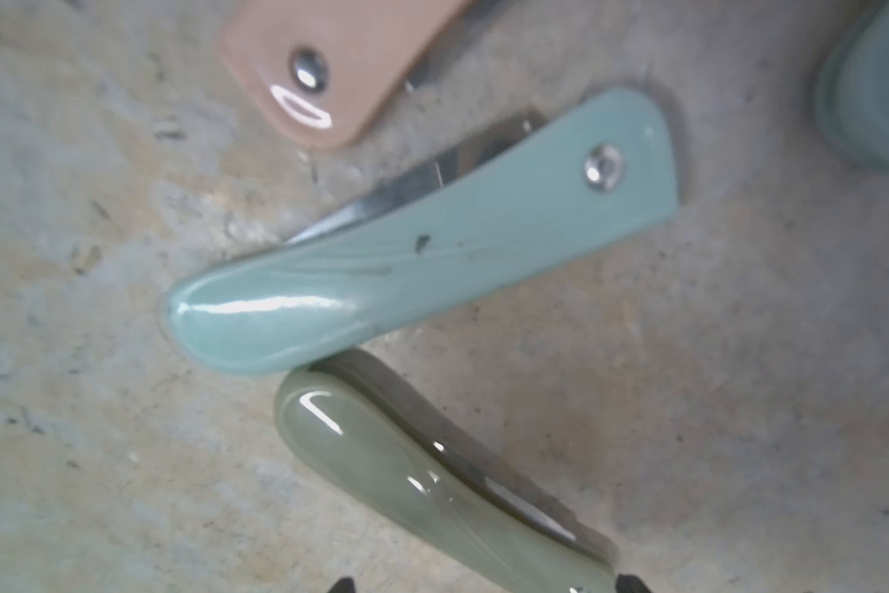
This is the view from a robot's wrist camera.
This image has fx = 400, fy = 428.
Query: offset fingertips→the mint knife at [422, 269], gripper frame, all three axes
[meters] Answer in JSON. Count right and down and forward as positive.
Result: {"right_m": -0.013, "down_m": -0.069, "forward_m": 0.007}
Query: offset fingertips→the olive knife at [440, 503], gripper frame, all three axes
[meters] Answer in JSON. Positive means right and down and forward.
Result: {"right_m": -0.013, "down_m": -0.017, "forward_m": 0.007}
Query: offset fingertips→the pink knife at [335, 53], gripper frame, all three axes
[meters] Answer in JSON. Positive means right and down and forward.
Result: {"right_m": -0.024, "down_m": -0.099, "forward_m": 0.010}
